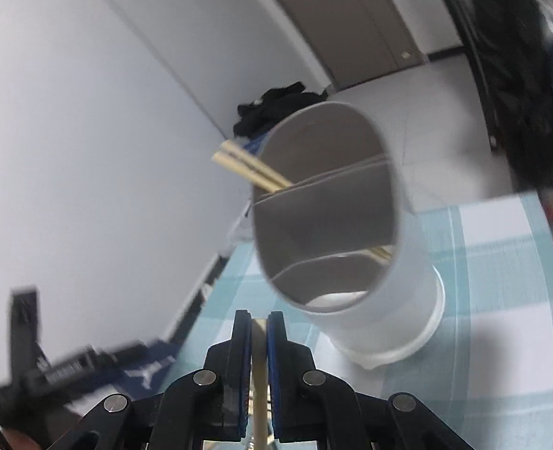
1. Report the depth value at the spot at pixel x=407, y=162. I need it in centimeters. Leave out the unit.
111.8
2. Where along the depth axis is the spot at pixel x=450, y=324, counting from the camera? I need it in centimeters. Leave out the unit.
20.4
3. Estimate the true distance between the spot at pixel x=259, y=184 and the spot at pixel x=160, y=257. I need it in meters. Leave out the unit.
0.960
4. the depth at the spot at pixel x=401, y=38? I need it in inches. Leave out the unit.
71.7
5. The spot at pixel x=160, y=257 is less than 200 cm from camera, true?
yes
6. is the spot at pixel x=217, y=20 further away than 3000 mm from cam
no
